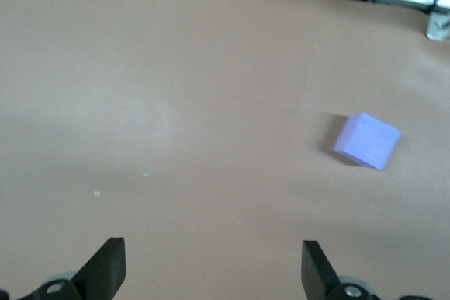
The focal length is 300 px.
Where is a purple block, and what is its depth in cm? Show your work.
Position in the image: (367, 140)
Edges: (342, 128), (390, 153)
Span in the image = √((390 - 342)² + (153 - 128)²) = 54 px
True span ≈ 7.8 cm
Distance from the camera = focal length · true span / span in the image = 300 · 7.8 / 54 = 43.3 cm
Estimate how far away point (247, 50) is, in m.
0.494
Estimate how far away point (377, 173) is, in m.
0.480
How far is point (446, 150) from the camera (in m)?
0.475
